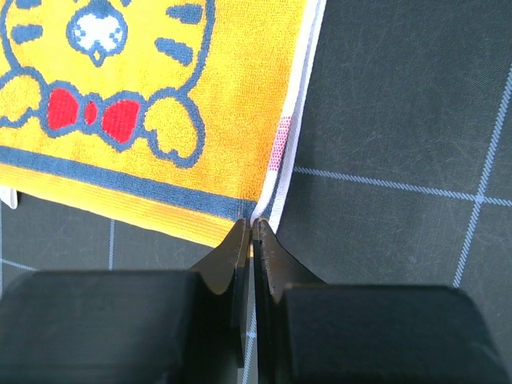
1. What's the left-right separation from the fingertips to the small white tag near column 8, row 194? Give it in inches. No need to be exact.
Left by 7 in.
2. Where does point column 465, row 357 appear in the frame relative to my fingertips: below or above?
Below.
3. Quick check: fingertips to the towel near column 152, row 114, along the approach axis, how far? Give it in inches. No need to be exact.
3 in.
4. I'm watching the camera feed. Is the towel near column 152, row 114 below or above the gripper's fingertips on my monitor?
Above.
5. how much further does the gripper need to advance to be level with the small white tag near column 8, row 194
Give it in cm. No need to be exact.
6 cm.
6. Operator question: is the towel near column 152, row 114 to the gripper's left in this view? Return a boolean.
True
